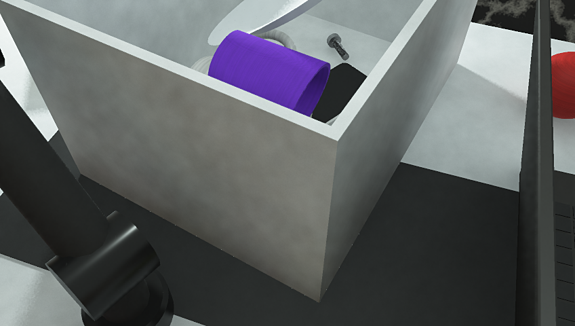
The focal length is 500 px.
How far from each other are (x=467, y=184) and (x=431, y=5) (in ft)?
0.777

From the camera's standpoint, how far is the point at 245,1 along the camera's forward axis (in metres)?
0.560

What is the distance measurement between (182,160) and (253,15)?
197 millimetres

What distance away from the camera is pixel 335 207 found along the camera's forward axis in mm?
359

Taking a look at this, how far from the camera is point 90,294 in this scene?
348mm

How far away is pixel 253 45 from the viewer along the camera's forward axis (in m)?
0.382

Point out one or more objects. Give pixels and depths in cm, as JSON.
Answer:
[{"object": "bolt", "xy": [336, 44], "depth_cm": 68.2}, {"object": "cup", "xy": [270, 71], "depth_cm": 36.9}]

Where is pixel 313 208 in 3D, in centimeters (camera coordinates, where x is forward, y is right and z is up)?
(35.6, 1.9, -3.2)

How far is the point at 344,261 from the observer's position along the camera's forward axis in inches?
19.23

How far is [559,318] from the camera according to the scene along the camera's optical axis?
44.1 cm

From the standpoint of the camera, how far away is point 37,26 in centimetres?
38.4

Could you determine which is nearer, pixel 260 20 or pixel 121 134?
pixel 121 134

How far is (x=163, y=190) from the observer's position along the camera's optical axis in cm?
47.1

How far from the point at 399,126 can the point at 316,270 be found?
15.5 centimetres

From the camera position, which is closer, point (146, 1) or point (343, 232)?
point (343, 232)

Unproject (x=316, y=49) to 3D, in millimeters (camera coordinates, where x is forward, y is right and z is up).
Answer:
(695, 41, 156)

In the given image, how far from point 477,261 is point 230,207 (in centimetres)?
24.8

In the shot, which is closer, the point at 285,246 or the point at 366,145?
the point at 366,145
